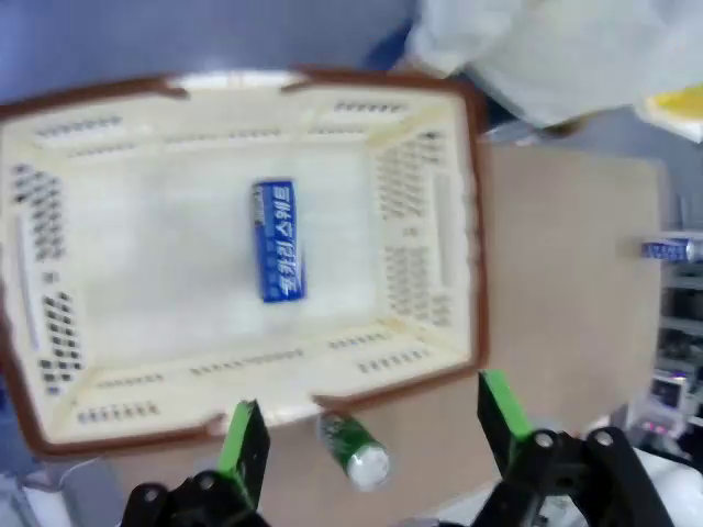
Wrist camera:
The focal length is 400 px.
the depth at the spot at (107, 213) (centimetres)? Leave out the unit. 38.2
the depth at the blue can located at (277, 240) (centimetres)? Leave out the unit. 42.1
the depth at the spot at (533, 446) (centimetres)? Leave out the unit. 9.2
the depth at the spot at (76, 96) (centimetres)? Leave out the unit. 20.3
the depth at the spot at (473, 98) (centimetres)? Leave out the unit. 31.0
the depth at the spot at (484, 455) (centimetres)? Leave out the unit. 61.4
